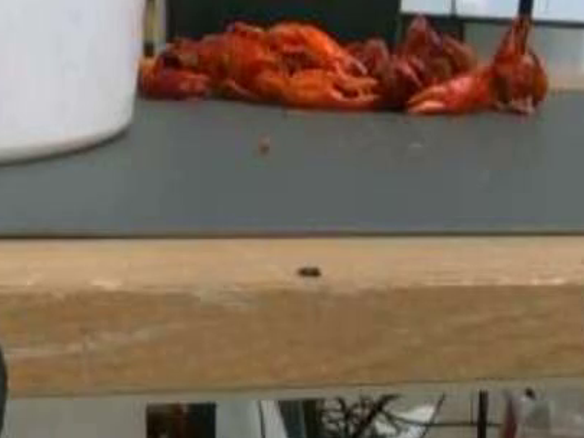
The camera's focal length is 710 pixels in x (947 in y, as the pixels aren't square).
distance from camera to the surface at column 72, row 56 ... 26.9 centimetres
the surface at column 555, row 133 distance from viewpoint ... 40.7 centimetres
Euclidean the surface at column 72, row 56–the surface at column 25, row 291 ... 12.6 centimetres
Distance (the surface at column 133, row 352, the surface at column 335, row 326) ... 5.1 centimetres
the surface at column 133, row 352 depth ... 16.8 centimetres
